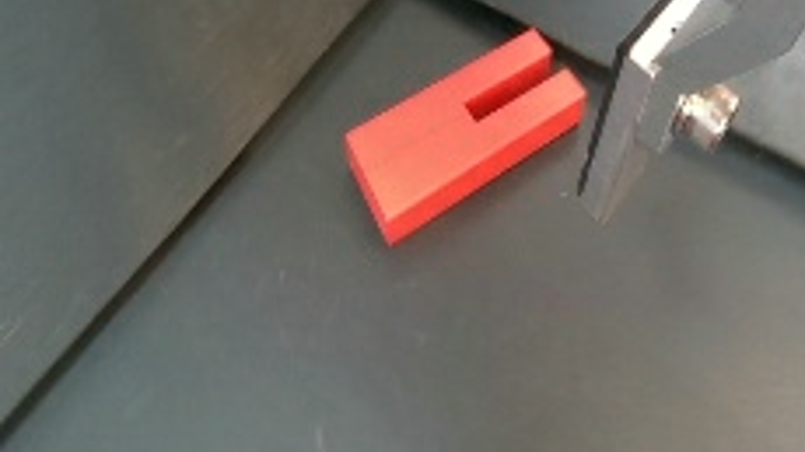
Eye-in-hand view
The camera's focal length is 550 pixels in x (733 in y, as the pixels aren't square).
The physical length of the block located at x=442, y=141 comes to roughly 10.1 centimetres.
The distance between the lens and the block located at x=442, y=141 is 23.1 centimetres.
